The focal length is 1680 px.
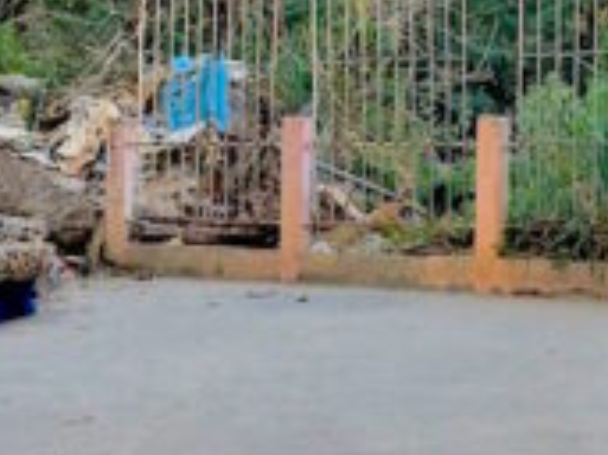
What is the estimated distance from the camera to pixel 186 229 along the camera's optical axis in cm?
1319

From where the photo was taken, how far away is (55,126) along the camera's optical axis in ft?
51.5

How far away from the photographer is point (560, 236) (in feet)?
38.0

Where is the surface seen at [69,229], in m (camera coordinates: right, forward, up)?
(-1.83, 13.35, -0.01)

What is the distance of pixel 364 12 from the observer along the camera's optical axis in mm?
12600

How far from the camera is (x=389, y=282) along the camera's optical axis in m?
12.0

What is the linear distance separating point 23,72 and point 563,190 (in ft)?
23.0

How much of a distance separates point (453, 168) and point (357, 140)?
0.81 m

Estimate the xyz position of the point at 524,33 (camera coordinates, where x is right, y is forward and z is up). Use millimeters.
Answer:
(1716, 12995, 1508)

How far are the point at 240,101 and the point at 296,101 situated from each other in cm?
64

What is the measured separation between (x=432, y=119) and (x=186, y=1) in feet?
7.36

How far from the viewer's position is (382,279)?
12090 millimetres

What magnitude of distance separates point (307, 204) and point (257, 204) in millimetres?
716

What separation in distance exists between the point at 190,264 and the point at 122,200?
0.80 meters

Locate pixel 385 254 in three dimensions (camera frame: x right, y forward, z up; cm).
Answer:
(60, 1230, -19)

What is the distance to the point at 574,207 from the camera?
38.3ft

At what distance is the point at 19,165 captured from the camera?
46.9 ft

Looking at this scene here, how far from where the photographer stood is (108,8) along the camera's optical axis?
18.2m
